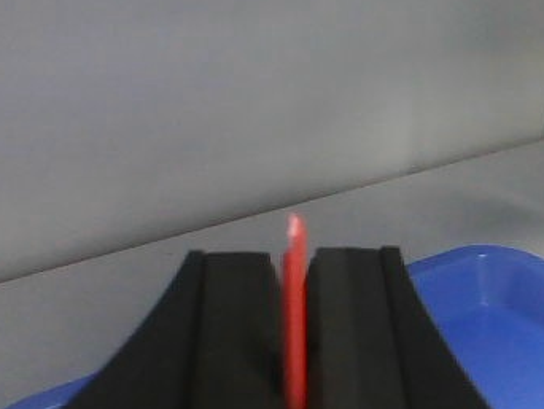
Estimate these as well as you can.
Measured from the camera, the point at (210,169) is 613 mm away.
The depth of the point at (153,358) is 93 mm.
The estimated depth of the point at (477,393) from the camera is 90 mm.
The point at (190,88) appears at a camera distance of 582 mm.
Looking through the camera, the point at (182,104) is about 584 mm away.
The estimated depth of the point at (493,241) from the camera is 579 mm.
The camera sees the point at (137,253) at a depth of 583 mm.
